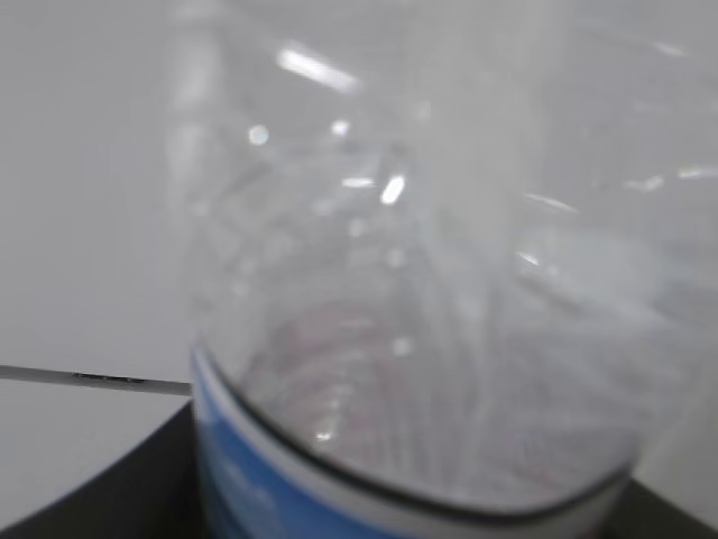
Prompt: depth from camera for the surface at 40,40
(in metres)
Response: 0.333 m

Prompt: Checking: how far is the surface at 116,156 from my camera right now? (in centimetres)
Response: 34.0 cm

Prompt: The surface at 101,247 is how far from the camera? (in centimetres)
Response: 33.6 cm

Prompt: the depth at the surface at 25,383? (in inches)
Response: 12.9 in

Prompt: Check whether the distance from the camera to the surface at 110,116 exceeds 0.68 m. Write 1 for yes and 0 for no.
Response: 0

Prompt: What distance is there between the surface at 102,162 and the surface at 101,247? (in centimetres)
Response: 5.2 cm

